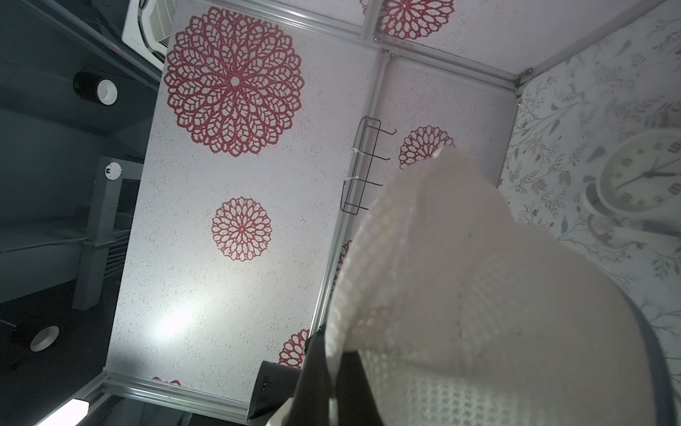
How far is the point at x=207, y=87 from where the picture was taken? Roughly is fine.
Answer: approximately 0.67 m
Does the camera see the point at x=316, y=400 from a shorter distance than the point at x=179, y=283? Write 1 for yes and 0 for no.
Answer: 1
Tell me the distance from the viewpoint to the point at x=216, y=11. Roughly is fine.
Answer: approximately 0.66 m
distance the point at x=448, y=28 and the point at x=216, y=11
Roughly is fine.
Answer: approximately 0.60 m
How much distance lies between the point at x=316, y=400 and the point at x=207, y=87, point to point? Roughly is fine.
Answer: approximately 0.80 m
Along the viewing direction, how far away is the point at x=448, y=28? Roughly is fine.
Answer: approximately 0.60 m
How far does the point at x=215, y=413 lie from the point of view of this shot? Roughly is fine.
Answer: approximately 0.70 m
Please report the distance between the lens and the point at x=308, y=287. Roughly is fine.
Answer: approximately 0.72 m
